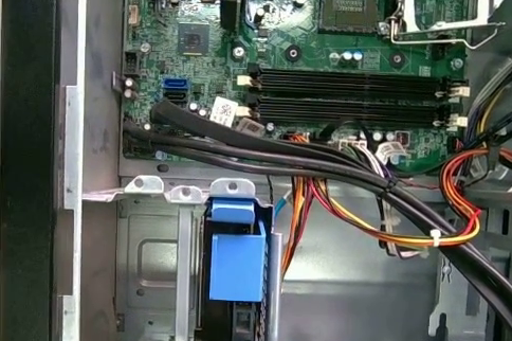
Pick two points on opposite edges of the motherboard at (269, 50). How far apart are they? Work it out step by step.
Real size ≈ 24.4 cm
Edge pixels: (126, 45), (465, 59)
Size in pixels = √((465 - 126)² + (59 - 45)²) = 339 px
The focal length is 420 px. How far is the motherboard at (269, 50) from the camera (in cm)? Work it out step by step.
Distance from the camera = focal length · real size / size in pixels = 420 · 24.4 / 339 = 30.2 cm
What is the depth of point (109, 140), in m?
0.275
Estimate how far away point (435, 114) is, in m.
0.297
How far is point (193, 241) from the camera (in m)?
0.171
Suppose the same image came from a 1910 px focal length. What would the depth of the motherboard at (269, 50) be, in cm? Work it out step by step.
Distance from the camera = focal length · real size / size in pixels = 1910 · 24.4 / 339 = 137.5 cm
